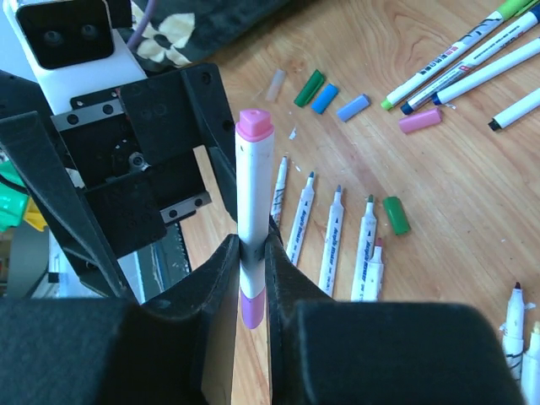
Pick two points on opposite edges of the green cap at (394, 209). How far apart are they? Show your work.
True size ~ 3.1 cm
Edges: (389, 196), (403, 233)
Size in pixels = sqrt((403 - 389)**2 + (233 - 196)**2) = 40 px
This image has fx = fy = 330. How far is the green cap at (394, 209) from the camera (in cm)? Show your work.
Distance = focal length * true size / size in pixels = 330 * 3.1 / 40 = 25.6 cm
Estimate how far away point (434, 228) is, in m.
0.25
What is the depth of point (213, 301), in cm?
7.7
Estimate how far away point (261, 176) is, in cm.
11.6
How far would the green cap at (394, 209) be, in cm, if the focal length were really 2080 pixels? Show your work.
Distance = focal length * true size / size in pixels = 2080 * 3.1 / 40 = 161.2 cm
